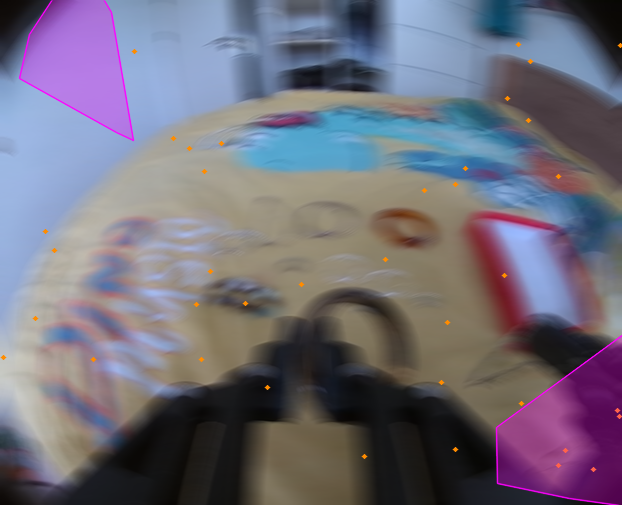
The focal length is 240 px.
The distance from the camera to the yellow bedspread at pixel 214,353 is twenty-one centimetres.
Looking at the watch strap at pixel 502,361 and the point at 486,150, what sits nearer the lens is the watch strap at pixel 502,361.
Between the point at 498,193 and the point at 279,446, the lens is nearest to the point at 279,446.
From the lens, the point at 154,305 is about twenty-four centimetres away.
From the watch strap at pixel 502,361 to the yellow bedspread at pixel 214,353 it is thirty centimetres.
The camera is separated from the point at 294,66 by one hundred thirty-five centimetres.
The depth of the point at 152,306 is twenty-four centimetres.
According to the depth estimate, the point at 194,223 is thirty-four centimetres from the camera.
